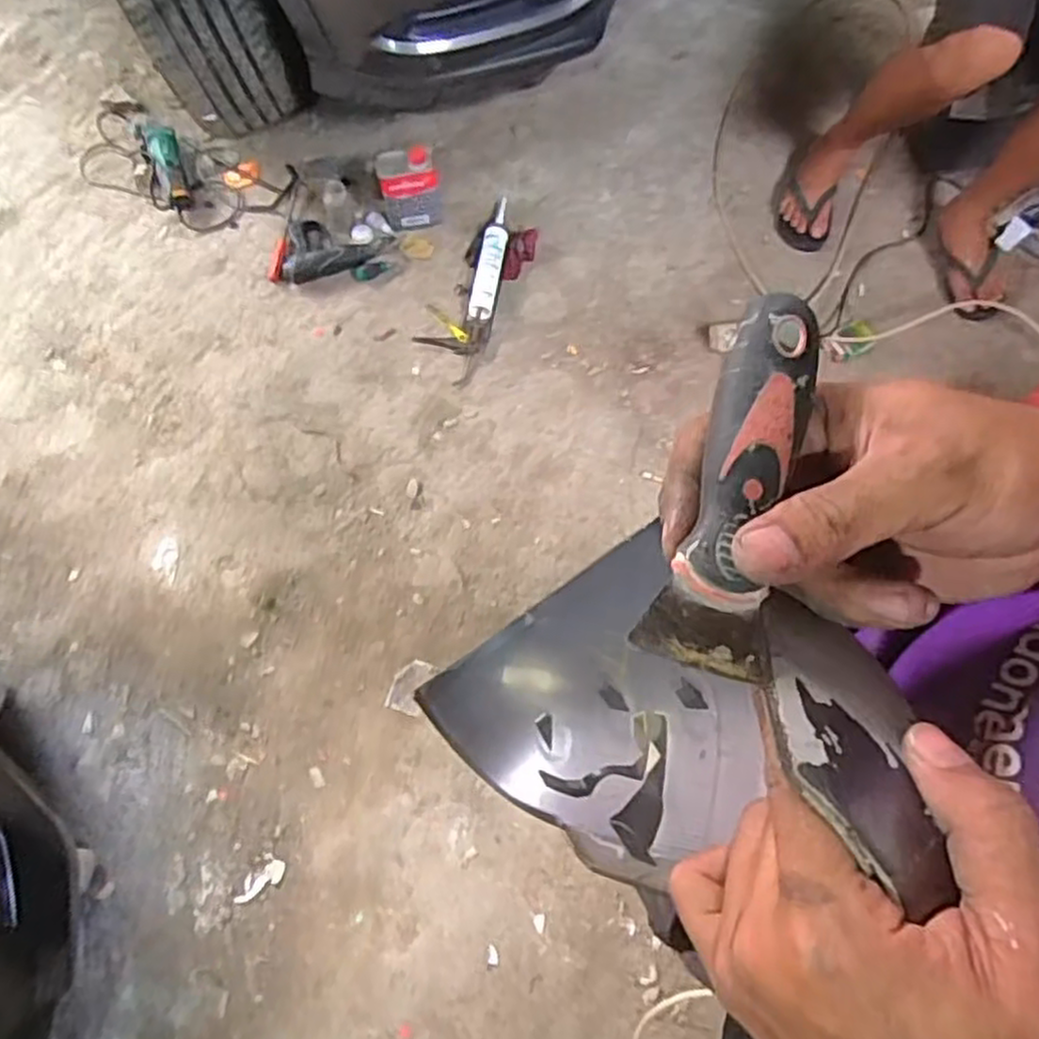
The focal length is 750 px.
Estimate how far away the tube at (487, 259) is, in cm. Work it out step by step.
Edge pixels: (502, 197), (477, 322)
Real span ≈ 28.0 cm
Apparent span = √((502 - 477)² + (322 - 197)²) = 127 px
Distance = focal length × real span / apparent span = 750 × 28.0 / 127 = 165.4 cm
